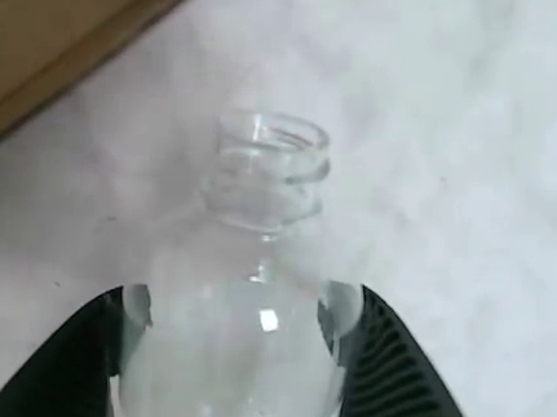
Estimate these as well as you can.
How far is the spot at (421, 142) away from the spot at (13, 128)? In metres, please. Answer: 0.087 m
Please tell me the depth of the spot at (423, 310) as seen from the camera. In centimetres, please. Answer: 14.2 cm
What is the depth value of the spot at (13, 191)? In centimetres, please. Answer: 12.8 cm
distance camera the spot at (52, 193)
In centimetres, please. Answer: 12.9 cm
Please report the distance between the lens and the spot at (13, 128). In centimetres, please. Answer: 12.2 cm
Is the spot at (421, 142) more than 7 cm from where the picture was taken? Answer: Yes
